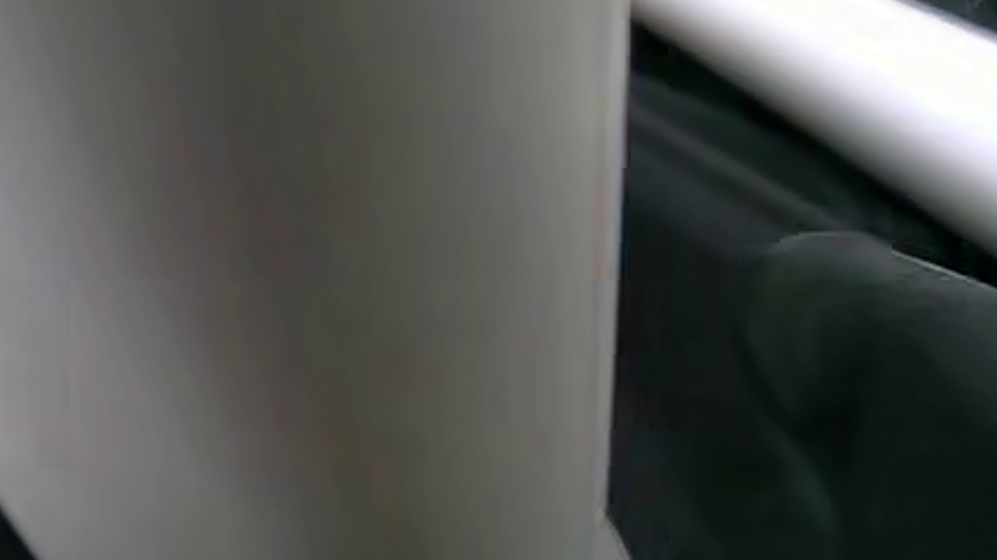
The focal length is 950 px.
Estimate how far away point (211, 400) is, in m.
0.053
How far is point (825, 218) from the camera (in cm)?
18.6
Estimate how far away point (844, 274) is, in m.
0.080
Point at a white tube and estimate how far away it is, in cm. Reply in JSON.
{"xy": [988, 131], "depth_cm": 17.3}
